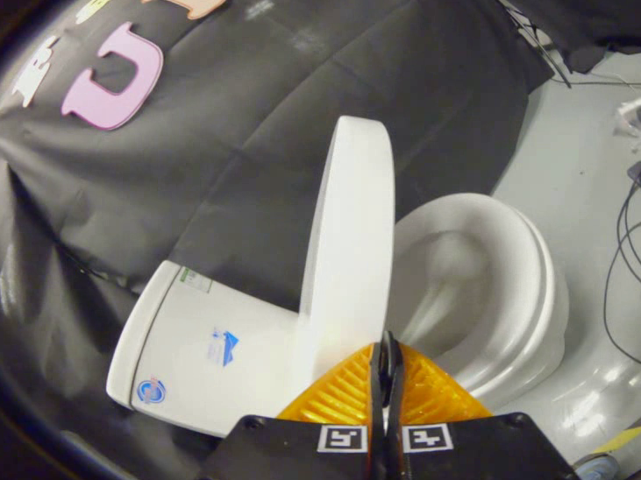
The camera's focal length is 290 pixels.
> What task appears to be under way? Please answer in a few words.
Possibly moving a toilet seat or lid.
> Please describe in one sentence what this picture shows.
A wrist-mounted or hand-held gripper with orange fingers is positioned near a white toilet that stands in front of black sheeting decorated with colourful letters.
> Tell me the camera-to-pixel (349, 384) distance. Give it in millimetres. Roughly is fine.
104 mm.
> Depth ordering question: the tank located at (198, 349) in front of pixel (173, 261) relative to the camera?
Yes.
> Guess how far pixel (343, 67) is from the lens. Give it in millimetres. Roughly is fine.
566 mm.
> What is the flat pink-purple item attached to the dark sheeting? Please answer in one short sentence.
It is a decorative letter U.
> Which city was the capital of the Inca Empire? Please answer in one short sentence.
The capital of the Inca Empire was Cusco.
